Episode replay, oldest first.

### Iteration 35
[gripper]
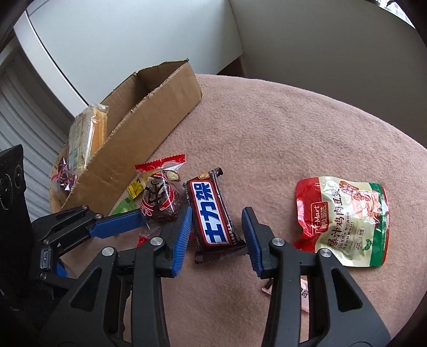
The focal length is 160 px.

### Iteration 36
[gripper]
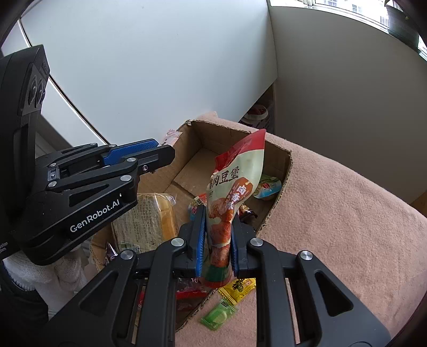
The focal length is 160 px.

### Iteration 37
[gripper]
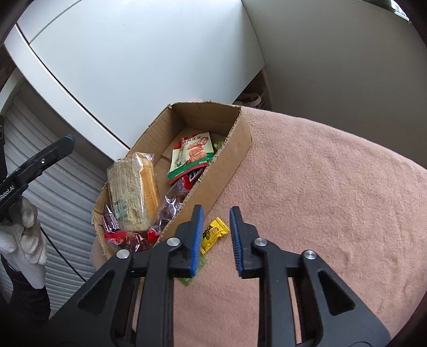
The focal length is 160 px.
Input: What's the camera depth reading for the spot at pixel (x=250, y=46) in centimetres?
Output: 49
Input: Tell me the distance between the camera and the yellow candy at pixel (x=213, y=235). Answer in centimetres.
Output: 19
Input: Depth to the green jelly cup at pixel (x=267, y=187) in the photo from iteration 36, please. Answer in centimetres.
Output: 19
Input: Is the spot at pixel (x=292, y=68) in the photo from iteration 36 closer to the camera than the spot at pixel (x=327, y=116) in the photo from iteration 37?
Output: yep
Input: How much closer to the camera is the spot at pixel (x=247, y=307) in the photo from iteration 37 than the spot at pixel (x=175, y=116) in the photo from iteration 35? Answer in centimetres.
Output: 7
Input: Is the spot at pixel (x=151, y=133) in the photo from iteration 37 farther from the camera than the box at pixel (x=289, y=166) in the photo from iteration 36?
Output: yep
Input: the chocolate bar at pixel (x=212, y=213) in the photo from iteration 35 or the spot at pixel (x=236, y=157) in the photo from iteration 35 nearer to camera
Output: chocolate bar at pixel (x=212, y=213) in the photo from iteration 35
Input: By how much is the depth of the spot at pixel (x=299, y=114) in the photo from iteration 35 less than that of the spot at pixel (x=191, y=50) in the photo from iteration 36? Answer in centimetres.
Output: 10
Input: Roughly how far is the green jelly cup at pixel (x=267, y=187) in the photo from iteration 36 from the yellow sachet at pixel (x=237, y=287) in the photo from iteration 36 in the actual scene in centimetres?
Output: 13
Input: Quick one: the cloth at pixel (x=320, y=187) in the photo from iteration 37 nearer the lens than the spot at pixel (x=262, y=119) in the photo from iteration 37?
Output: yep
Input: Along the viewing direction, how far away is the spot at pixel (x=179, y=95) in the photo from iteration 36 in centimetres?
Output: 29
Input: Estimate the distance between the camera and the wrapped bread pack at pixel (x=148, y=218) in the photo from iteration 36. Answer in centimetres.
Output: 15
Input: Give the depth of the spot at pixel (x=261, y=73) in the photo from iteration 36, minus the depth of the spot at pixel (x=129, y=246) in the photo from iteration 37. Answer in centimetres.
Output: 30
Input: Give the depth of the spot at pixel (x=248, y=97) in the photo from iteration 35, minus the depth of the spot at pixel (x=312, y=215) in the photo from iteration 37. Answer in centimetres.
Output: 4
